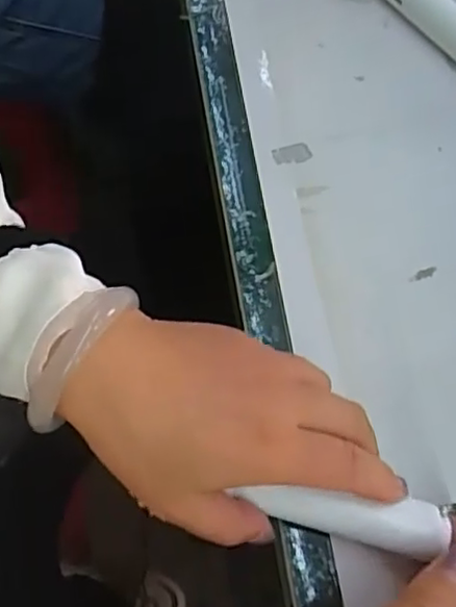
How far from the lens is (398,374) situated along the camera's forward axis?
1.197 feet

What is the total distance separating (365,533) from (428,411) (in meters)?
0.08

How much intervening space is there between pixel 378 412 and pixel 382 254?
0.09 metres

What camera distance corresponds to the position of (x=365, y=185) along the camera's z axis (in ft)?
1.30

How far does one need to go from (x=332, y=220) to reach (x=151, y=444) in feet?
0.61

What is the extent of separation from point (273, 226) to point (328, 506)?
0.506ft

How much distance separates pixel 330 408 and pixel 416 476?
8.8 centimetres

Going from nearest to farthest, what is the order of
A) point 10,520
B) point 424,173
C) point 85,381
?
1. point 85,381
2. point 424,173
3. point 10,520

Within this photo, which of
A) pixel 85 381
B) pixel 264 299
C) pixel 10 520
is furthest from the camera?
pixel 10 520

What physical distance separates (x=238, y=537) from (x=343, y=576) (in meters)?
0.06

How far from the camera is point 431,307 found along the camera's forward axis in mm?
375

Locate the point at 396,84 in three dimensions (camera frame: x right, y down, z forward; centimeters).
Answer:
(10.8, -14.3, 42.8)

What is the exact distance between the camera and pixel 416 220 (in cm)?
39.4

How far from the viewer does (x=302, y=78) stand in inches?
16.48

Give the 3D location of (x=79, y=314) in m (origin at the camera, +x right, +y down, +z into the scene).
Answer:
(-0.060, 0.004, 0.257)

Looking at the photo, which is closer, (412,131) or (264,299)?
(264,299)

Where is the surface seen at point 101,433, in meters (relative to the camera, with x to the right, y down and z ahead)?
(-0.050, 0.051, 0.257)

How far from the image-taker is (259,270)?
36.6cm

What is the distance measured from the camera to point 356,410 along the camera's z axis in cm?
30.0

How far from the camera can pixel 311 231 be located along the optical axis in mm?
380

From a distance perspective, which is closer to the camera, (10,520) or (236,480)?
(236,480)

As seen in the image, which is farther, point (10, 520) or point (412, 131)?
point (10, 520)

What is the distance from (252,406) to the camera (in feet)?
0.87
